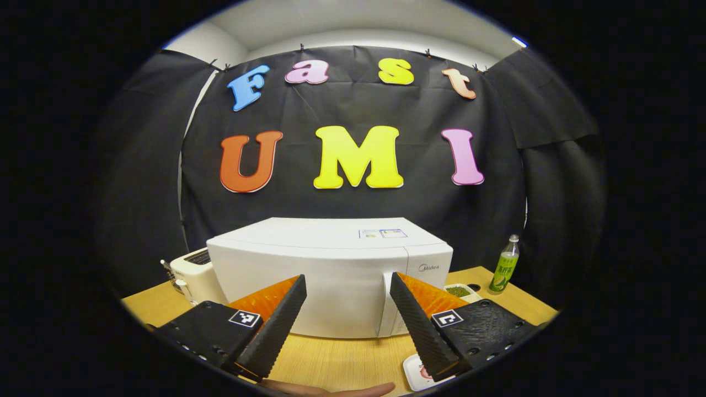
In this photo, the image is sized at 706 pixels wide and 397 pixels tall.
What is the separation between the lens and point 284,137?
65.2 centimetres

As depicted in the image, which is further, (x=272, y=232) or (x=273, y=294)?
(x=272, y=232)

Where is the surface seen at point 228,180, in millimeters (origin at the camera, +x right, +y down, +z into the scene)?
(-524, -98, 619)

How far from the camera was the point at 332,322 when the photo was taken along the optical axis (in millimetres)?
225

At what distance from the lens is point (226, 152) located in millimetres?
620

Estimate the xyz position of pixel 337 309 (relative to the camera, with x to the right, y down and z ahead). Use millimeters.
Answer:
(-20, 189, 222)

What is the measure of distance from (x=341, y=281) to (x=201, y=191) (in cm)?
80.2

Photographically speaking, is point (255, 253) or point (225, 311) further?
point (255, 253)

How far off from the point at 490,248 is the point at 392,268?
2.404 feet

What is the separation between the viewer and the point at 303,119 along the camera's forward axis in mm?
659

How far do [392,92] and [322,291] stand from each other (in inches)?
34.33

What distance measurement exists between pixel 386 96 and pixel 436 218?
2.086ft

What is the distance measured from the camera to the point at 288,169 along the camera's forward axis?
0.646m

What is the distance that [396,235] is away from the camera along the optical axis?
11.92 inches

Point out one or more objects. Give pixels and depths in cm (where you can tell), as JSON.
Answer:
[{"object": "white microwave", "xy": [331, 265], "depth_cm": 21.7}, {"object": "wooden table", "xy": [342, 361]}, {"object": "white toaster", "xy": [191, 273]}]

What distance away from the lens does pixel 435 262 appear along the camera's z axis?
216 millimetres

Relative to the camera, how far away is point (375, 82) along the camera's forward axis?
0.663 metres

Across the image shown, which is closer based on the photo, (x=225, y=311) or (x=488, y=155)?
(x=225, y=311)
